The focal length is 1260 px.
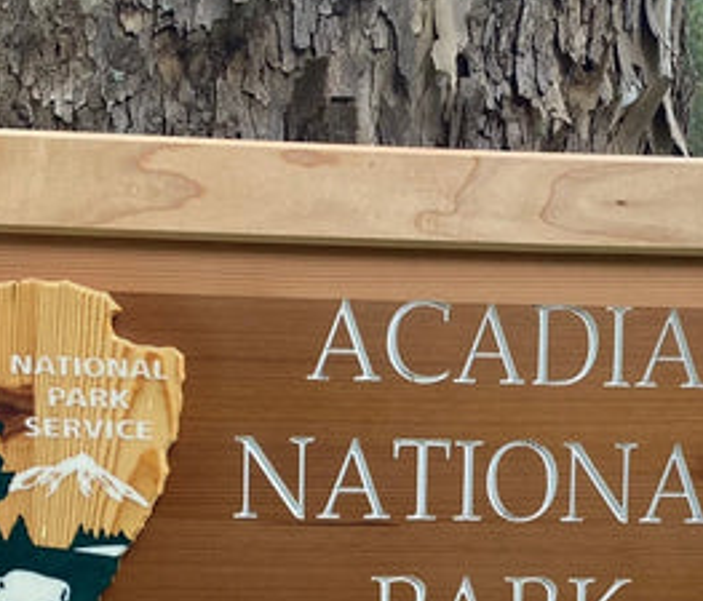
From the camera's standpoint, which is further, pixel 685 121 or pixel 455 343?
pixel 685 121

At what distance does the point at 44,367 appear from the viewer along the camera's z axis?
1.11 meters

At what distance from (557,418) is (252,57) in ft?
1.45

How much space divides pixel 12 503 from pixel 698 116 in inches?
907

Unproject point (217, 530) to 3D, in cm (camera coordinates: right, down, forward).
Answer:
(-12, 21, 114)

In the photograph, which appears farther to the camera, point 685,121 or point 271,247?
point 685,121

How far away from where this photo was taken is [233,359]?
1150mm

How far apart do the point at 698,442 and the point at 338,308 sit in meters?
0.37

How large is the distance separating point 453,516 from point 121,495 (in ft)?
1.01

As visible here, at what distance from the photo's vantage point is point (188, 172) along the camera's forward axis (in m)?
1.13

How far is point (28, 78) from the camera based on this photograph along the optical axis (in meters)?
1.18

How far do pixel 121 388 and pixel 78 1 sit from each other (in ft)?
1.18

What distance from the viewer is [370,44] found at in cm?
123

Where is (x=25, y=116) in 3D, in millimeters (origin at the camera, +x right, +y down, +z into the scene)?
(-303, -170, 1180)

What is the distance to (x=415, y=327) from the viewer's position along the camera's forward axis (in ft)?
3.87

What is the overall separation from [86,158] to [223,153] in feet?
0.39

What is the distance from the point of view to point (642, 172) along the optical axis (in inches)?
47.7

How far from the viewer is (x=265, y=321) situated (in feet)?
3.80

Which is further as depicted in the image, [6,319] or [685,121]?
[685,121]

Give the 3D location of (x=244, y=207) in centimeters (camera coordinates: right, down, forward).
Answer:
(-10, -8, 114)

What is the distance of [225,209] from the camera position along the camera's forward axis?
3.73 ft
